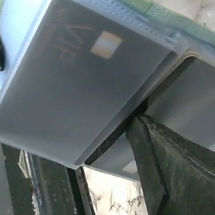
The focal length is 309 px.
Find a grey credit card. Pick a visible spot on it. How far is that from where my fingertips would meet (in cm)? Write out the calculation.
Where the fingertips would meet: at (55, 122), depth ≈ 14.9 cm
Grey credit card: at (81, 76), depth ≈ 12.3 cm
Forward = object depth - fingertip depth = 12.3 - 14.9 = -2.6 cm
Right of the fingertips ≈ 1.1 cm
Down from the fingertips ≈ -2.2 cm
Total distance = √(forward² + right² + down²) = √((-2.6)² + 1.1² + (-2.2)²) = 3.6 cm
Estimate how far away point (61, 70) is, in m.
0.12
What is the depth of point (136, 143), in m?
0.14
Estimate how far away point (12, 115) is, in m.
0.14
